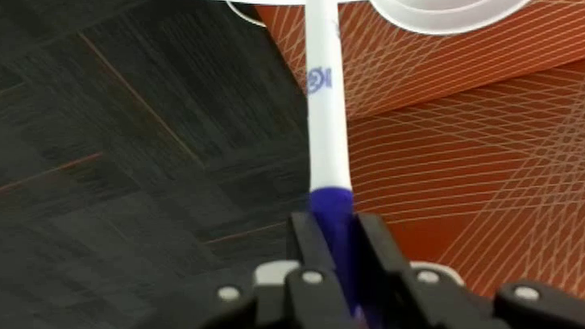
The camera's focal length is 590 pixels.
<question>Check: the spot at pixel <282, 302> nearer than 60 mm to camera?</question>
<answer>Nope</answer>
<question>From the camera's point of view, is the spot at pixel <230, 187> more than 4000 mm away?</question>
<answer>Nope</answer>
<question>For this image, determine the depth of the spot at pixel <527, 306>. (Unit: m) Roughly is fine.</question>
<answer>~0.12 m</answer>
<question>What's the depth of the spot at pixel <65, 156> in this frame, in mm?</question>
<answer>~1744 mm</answer>
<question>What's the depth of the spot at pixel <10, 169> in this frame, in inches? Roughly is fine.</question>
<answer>~70 in</answer>
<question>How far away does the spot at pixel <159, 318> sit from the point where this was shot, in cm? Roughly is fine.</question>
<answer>~11 cm</answer>
